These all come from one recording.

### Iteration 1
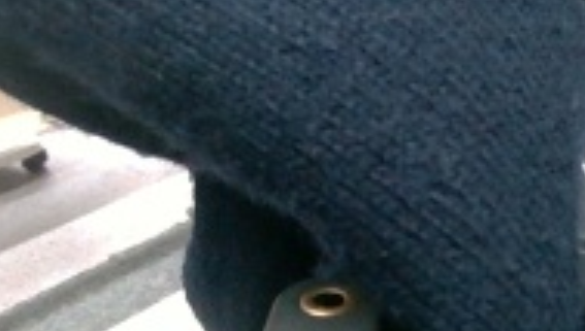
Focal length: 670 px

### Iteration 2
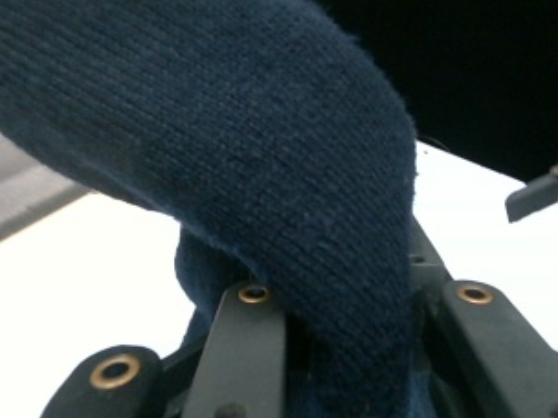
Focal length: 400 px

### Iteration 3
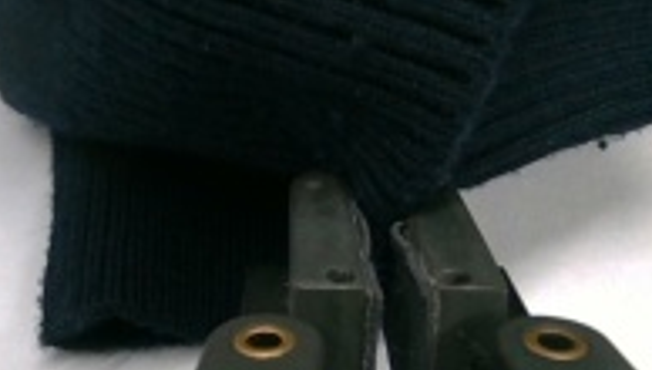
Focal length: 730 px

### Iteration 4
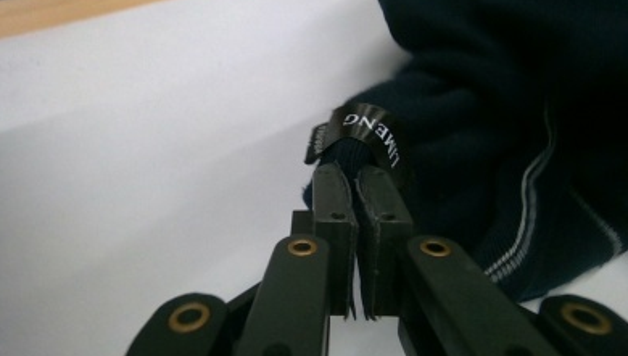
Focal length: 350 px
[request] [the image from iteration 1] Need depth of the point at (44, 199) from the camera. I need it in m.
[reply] 1.88 metres
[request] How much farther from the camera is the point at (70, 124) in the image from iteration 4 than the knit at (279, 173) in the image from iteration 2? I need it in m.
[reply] 0.15 metres
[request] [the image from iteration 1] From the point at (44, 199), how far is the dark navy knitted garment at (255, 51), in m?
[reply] 1.91 metres
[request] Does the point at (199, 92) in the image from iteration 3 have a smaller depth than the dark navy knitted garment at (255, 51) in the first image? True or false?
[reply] false
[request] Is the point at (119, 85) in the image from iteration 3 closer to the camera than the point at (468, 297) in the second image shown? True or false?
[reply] false
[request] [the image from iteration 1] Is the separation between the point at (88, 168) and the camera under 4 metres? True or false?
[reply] true
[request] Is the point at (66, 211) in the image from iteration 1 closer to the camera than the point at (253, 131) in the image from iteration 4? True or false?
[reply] false
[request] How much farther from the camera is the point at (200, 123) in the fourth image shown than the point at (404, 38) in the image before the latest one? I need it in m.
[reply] 0.13 metres
